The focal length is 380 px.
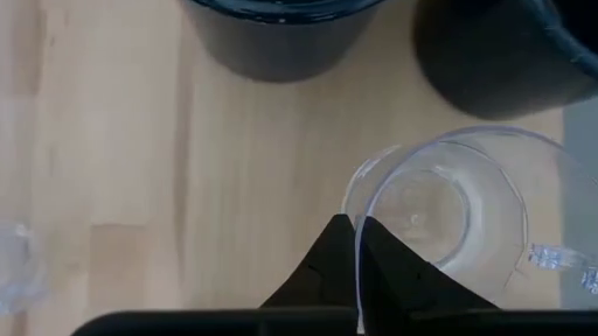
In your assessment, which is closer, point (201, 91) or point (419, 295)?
point (419, 295)

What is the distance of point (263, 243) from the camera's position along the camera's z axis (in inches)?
7.10

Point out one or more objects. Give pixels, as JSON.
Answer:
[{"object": "clear glass", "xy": [485, 216]}]

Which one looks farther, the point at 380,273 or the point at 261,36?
the point at 261,36

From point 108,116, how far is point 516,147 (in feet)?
0.998

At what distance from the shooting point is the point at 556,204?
16.9 cm

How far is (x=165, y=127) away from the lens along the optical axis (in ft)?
1.074

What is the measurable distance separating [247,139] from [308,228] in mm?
51

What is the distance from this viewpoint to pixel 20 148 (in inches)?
12.53

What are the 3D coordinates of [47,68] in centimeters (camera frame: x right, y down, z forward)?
(-20.6, -8.2, 32.3)

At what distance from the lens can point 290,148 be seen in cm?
18.2

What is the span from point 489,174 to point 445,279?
11.5 cm

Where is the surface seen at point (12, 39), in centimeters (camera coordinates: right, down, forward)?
(-23.3, -10.5, 32.2)

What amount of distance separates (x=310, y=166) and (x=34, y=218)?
0.259 m

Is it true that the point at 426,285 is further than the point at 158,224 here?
No

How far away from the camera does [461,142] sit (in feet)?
0.525

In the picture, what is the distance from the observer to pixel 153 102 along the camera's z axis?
32.8 cm

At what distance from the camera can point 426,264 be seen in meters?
0.074
